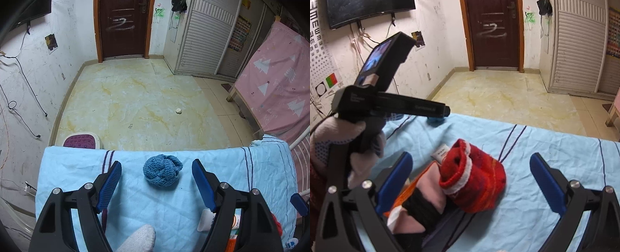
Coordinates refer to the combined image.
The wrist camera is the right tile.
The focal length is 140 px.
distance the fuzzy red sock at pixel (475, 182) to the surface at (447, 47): 2.4 m
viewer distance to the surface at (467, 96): 1.7 m
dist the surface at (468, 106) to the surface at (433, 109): 1.4 m
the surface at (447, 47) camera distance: 2.1 m
